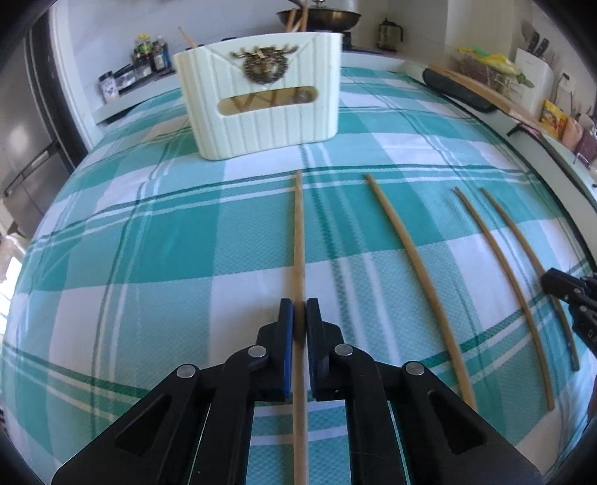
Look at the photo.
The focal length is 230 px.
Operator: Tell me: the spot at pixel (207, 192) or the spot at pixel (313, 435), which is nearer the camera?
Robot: the spot at pixel (313, 435)
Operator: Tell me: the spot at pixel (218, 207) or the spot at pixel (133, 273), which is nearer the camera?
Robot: the spot at pixel (133, 273)
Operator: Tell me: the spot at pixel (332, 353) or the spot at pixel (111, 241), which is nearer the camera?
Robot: the spot at pixel (332, 353)
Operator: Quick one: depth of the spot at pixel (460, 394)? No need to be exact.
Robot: ~8 cm
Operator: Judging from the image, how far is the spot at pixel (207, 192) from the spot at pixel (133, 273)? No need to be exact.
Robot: ~9 cm
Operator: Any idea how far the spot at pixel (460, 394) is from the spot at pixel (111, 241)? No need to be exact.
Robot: ~29 cm
